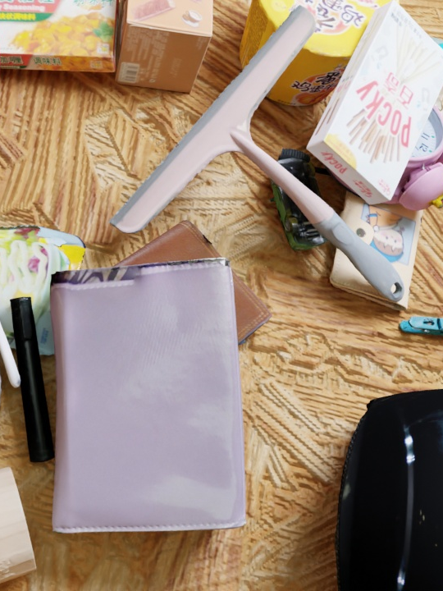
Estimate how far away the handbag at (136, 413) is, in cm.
58.0
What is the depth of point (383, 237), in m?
0.71
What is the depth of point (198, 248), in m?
0.64
